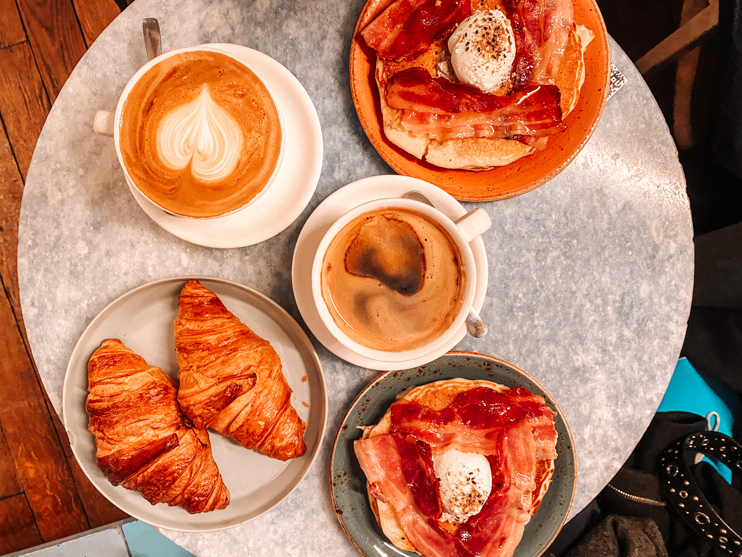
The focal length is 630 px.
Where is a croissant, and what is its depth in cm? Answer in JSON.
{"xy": [233, 377], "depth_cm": 49.6}
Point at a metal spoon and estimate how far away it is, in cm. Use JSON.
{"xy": [473, 316], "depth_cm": 48.6}
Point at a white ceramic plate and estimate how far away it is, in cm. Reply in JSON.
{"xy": [159, 350], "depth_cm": 53.9}
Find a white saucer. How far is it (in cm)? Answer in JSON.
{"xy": [285, 181], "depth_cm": 50.3}
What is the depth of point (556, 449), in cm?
55.0
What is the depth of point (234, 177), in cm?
45.4
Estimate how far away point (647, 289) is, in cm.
57.8
